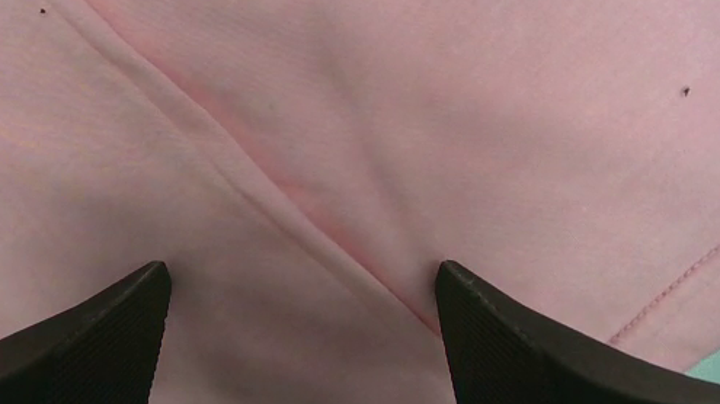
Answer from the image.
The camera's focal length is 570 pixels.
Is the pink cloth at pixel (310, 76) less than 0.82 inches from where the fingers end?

Nope

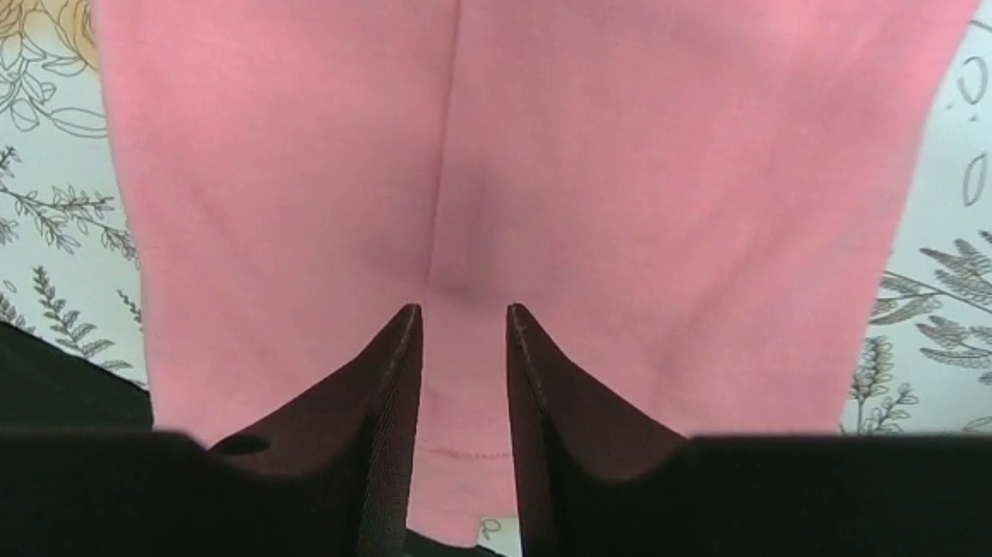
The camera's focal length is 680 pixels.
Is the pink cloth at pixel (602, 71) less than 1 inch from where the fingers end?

Nope

